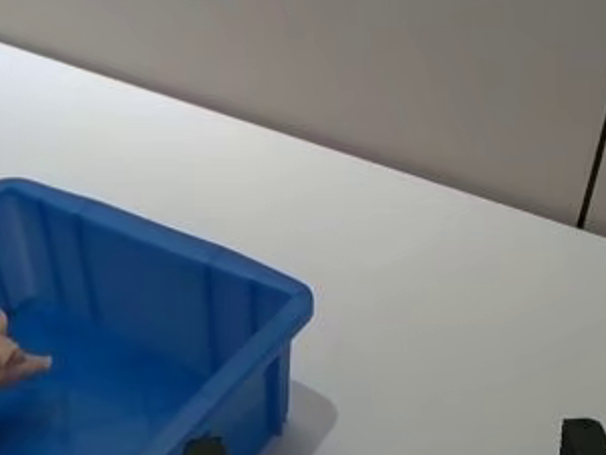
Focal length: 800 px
the spot at pixel 588,403 depth from viewpoint	14.9 inches
the spot at pixel 578,103 to the spot at pixel 552,9 dist	2.3 inches
proximity winner the spot at pixel 236,423 vs the spot at pixel 578,103	The spot at pixel 236,423
distance the spot at pixel 588,403 to the spot at pixel 236,423	7.0 inches
